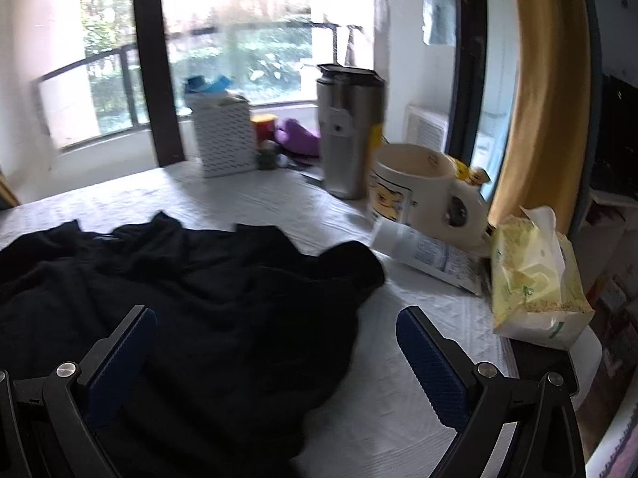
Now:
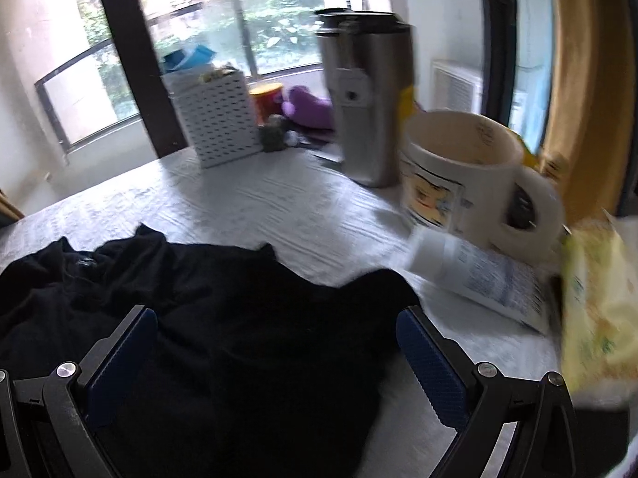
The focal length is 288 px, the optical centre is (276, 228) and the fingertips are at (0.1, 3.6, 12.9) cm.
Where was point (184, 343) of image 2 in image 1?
[203, 296]
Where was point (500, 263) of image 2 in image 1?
[440, 244]
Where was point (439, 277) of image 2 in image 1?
[394, 251]
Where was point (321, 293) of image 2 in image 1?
[311, 259]
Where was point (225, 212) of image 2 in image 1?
[230, 210]
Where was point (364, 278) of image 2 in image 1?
[341, 245]
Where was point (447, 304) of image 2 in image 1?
[401, 272]
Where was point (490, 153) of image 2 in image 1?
[434, 171]
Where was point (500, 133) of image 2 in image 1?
[444, 161]
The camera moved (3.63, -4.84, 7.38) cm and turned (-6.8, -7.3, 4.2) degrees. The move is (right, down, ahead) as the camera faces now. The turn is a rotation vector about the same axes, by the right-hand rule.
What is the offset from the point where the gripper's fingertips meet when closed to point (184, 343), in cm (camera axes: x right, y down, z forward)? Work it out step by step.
Same point in image 1: (203, 296)
Lens distortion: too large to triangulate
Depth by eye ≈ 18.5 cm
Right of the camera ≈ -6.5 cm
Down from the camera ≈ 8.2 cm
From the fingertips = (right, down, depth) - fingertips = (-6.5, 8.2, 18.5) - (0.1, 3.6, 12.9) = (-6.6, 4.6, 5.6) cm
Is that point where the fingertips would close? no
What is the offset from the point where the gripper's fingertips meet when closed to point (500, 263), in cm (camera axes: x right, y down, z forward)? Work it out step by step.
Same point in image 1: (440, 244)
Lens distortion: too large to triangulate
Depth by eye ≈ 15.0 cm
Right of the camera ≈ 15.2 cm
Down from the camera ≈ 2.4 cm
From the fingertips = (right, down, depth) - fingertips = (15.2, 2.4, 15.0) - (0.1, 3.6, 12.9) = (15.1, -1.2, 2.1) cm
Is that point where the fingertips would close? no
